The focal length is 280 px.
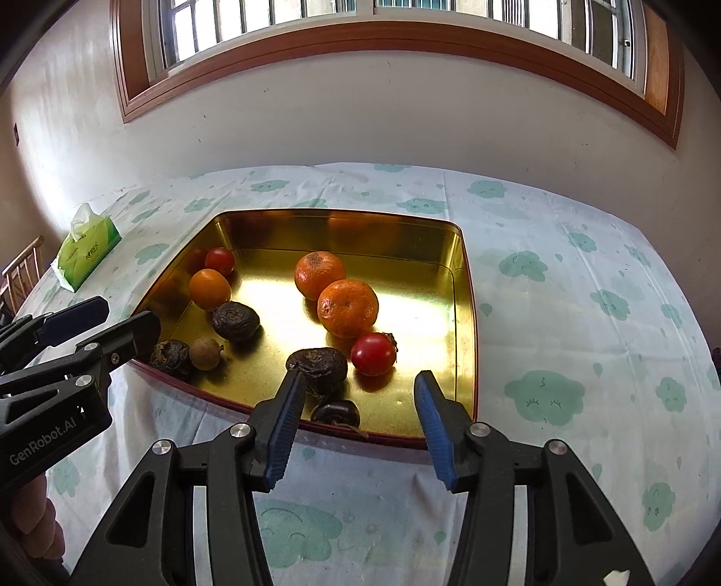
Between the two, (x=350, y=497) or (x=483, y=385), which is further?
(x=483, y=385)

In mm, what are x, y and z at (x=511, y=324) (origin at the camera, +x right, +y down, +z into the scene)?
(124, 15, 204)

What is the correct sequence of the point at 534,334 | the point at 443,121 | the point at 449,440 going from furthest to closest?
the point at 443,121 → the point at 534,334 → the point at 449,440

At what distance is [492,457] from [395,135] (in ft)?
1.88

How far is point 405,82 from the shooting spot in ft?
1.30

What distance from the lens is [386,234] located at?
245mm

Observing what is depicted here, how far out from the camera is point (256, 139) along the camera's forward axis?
0.54 m

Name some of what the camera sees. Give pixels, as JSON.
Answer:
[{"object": "wooden chair", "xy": [22, 270]}]

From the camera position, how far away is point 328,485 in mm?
134

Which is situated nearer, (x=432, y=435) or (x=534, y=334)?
(x=432, y=435)

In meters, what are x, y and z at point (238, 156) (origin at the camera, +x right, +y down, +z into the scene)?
(-0.305, -0.376, 0.575)

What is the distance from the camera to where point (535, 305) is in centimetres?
21.6

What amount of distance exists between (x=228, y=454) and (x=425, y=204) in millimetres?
345

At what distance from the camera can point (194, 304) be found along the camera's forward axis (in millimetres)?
228

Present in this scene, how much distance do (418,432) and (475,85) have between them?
0.57 meters

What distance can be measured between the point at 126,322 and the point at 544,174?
2.237 feet

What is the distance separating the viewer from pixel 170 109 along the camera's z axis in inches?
18.93

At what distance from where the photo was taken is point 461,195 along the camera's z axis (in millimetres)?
353
